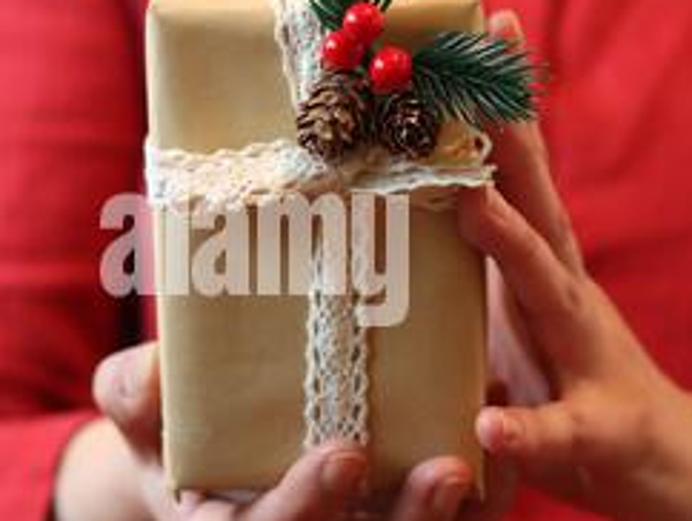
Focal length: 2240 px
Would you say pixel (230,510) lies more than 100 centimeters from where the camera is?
no
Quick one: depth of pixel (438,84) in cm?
around 62.2 centimeters
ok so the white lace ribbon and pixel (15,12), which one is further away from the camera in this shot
pixel (15,12)
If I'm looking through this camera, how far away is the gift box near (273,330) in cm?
around 65.7 centimeters
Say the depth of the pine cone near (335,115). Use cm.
around 61.5 centimeters
